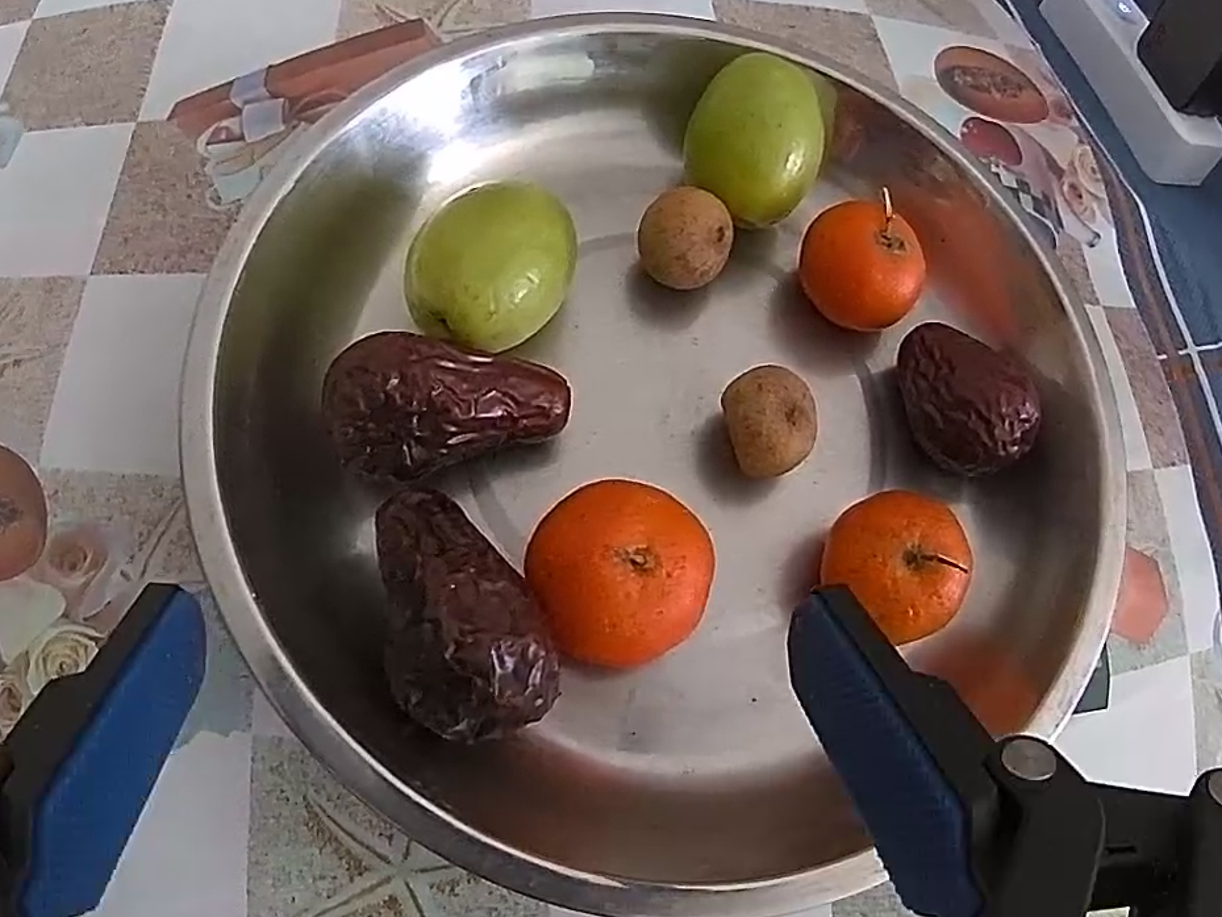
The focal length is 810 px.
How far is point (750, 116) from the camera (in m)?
0.203
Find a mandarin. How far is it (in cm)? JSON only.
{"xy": [621, 572], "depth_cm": 15.1}
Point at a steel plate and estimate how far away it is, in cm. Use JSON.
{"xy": [286, 208], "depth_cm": 19.2}
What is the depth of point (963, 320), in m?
0.207
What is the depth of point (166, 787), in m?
0.157
